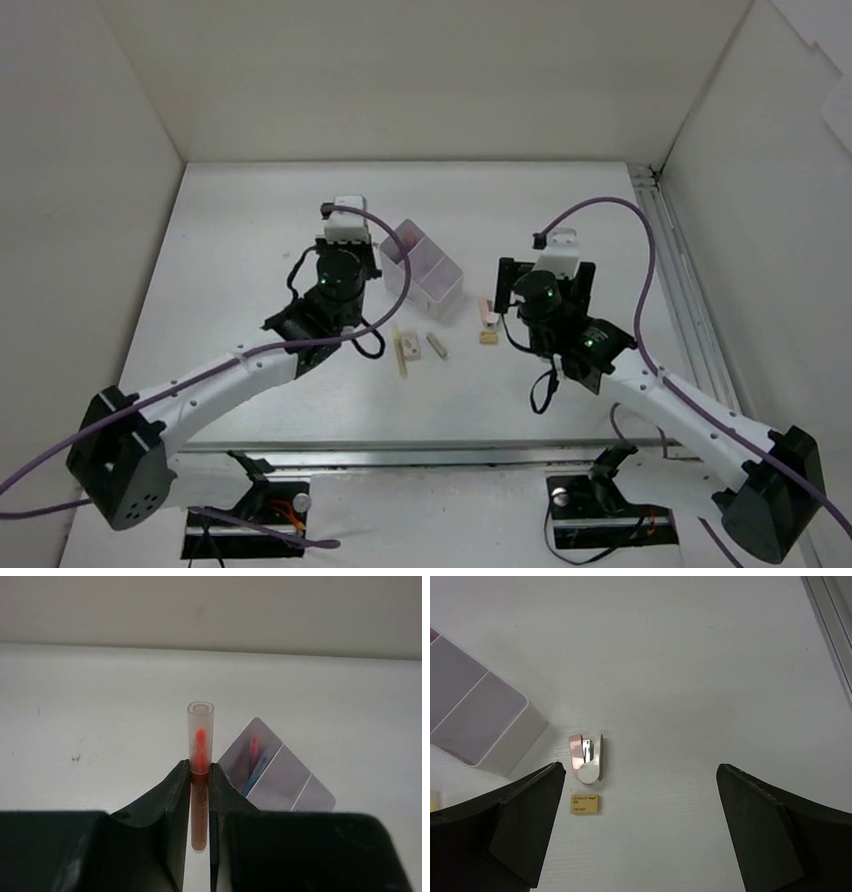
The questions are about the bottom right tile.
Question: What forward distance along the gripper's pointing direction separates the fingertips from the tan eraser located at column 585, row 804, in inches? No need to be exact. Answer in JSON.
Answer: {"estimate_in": 2}

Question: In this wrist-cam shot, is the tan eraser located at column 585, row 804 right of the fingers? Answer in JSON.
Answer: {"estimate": false}

